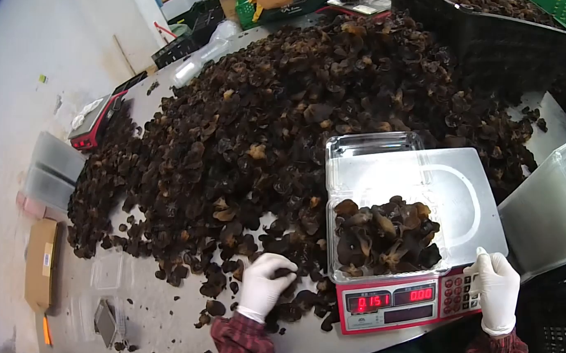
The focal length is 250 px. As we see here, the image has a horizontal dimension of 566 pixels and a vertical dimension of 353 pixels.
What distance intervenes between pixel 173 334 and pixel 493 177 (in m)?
0.821

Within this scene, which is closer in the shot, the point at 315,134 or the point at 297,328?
the point at 297,328

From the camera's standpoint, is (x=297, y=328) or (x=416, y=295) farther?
(x=297, y=328)

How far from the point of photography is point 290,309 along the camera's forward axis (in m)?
0.421

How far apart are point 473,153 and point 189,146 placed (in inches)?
24.18

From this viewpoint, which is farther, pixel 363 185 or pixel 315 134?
pixel 315 134

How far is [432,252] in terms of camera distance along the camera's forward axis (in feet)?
0.977

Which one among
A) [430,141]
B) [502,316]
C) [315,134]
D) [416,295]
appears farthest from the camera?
[315,134]

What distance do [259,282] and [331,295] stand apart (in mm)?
141

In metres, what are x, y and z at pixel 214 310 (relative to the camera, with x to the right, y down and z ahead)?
(-0.159, 0.279, 0.475)

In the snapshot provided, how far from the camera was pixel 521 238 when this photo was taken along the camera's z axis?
1.054ft

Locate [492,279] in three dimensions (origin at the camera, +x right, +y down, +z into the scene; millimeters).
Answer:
(261, 126, 217)

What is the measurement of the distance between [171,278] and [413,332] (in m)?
0.541

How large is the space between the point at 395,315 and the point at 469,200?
0.236 metres

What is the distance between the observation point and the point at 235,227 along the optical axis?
0.524 meters

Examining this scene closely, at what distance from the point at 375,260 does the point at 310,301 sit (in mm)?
171

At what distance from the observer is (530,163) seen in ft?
1.385

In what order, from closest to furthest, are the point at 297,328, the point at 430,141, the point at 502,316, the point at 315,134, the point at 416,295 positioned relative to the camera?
1. the point at 502,316
2. the point at 416,295
3. the point at 297,328
4. the point at 430,141
5. the point at 315,134

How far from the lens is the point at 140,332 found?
0.489 metres

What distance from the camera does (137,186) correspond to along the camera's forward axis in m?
0.705

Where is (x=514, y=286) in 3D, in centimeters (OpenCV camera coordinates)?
(28.7, 13.3, 19.5)

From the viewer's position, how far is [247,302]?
36.1 cm

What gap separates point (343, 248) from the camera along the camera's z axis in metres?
0.335
